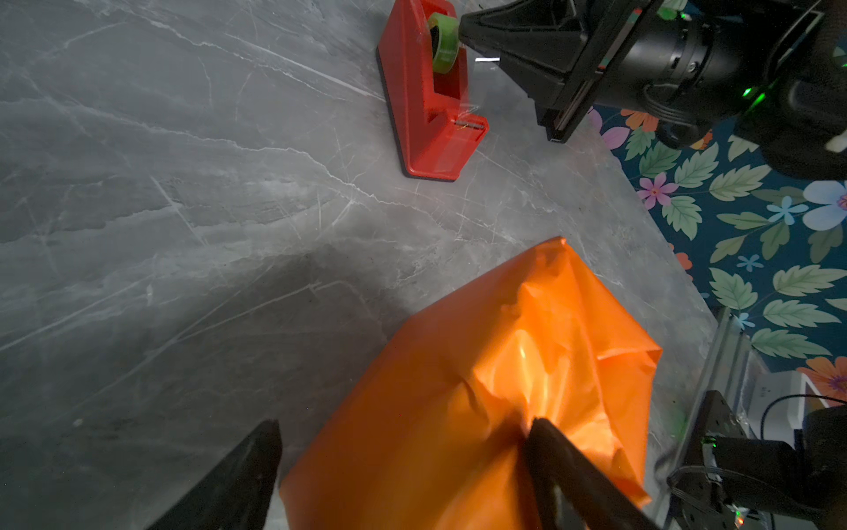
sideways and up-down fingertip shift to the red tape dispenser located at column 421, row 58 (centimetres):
1.0 to the right, then 12.0 up
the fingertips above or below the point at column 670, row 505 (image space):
above
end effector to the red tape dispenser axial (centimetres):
22.5
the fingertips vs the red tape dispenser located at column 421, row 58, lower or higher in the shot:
lower
